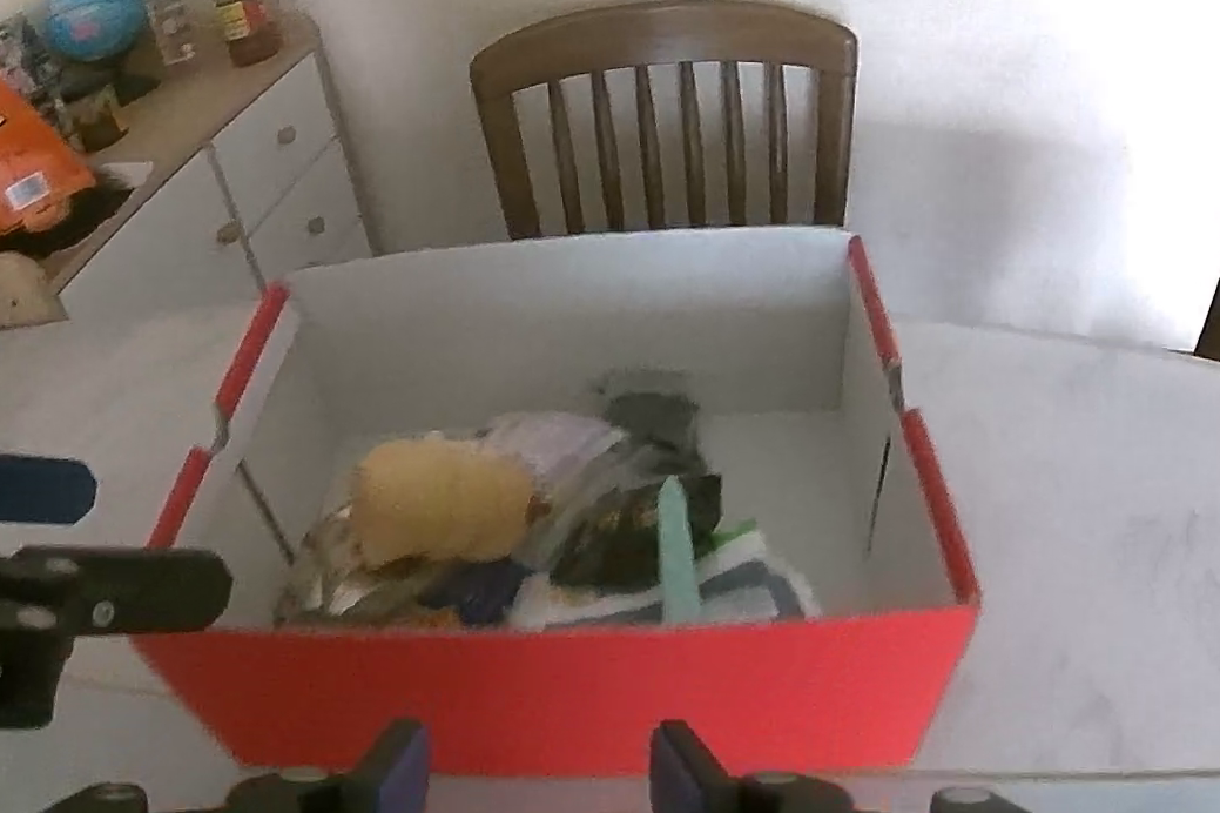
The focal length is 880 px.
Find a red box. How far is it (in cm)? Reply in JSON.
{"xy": [780, 334], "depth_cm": 40.7}
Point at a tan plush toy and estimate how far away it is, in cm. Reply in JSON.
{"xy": [427, 498], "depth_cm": 32.2}
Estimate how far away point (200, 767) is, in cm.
35.7
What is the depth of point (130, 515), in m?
0.473
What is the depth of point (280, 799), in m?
0.089
